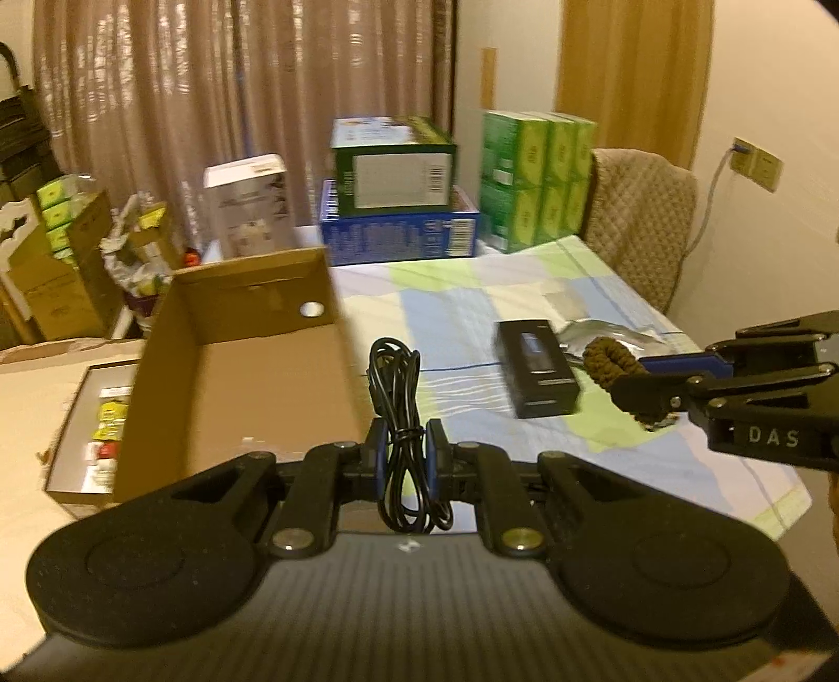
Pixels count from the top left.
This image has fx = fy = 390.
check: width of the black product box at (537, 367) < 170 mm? Yes.
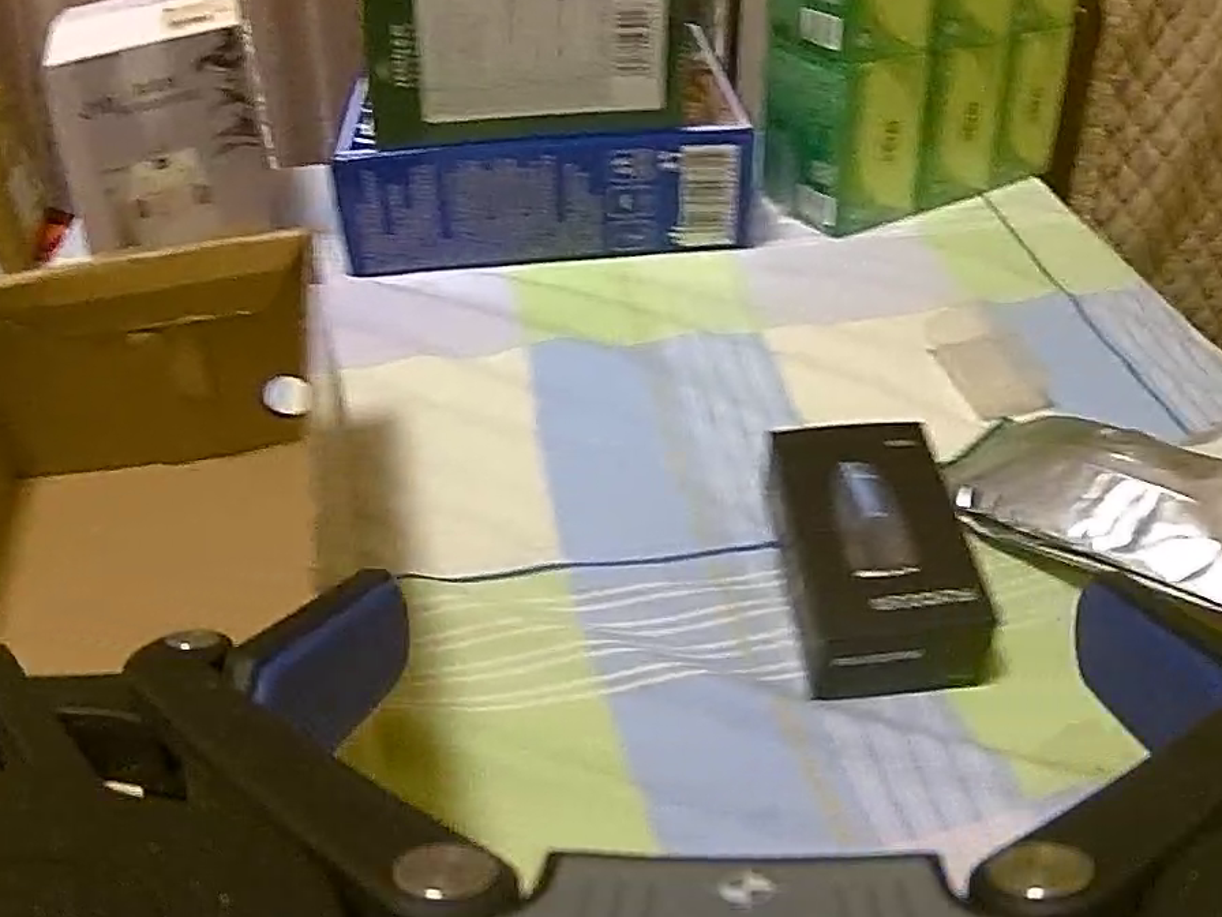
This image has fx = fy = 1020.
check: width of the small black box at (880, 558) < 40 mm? No.
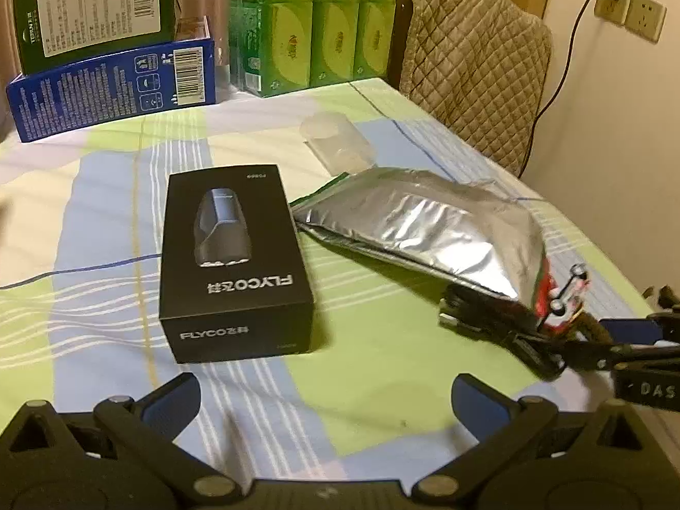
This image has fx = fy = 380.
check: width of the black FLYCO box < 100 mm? Yes.
